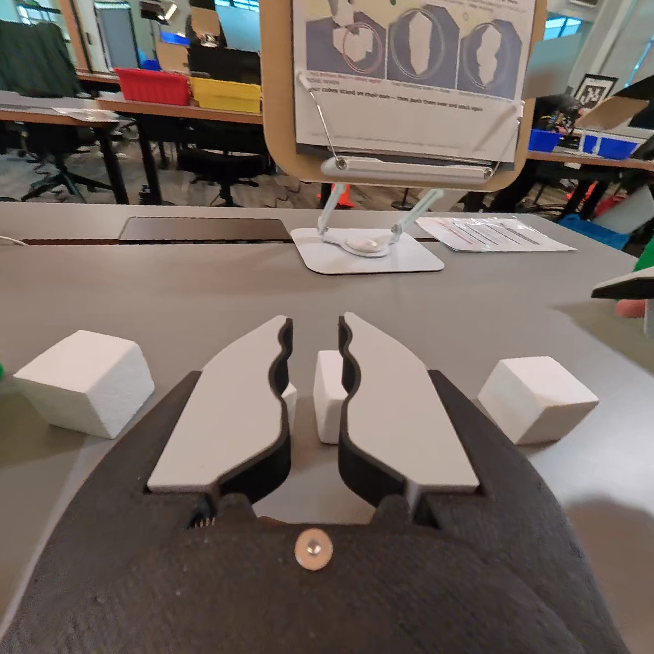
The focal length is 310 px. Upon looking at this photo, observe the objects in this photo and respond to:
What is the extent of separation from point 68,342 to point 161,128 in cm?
170.7

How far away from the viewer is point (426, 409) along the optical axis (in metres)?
0.080

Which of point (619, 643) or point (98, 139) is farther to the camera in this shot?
point (98, 139)

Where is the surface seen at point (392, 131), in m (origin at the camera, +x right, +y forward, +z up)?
(0.073, 0.357, 0.216)

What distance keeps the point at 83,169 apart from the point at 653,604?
14.389 feet

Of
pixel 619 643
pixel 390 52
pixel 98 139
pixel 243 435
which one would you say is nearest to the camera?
pixel 619 643

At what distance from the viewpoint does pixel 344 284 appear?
16.50 inches

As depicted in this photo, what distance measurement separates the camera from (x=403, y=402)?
0.270 feet

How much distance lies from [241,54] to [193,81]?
33.13 inches

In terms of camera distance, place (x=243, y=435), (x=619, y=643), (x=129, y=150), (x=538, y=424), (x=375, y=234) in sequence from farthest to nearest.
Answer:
(x=129, y=150), (x=375, y=234), (x=538, y=424), (x=243, y=435), (x=619, y=643)

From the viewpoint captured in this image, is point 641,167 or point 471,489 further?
point 641,167

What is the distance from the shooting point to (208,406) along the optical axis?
0.261 ft

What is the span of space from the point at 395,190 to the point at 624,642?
4.299 meters

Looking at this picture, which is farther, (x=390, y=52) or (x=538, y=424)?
(x=390, y=52)

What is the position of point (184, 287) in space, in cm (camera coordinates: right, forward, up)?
(-17.0, 36.6, 4.5)

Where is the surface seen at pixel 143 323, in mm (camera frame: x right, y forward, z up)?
(-183, 305, 2)

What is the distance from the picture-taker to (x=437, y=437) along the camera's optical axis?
73 mm

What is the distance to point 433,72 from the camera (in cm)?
35.7

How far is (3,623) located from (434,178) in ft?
1.577

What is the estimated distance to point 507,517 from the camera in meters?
0.057

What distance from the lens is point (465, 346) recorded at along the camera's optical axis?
339 mm

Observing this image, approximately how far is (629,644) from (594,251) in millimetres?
715

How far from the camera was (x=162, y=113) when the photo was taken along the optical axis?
1.321 m
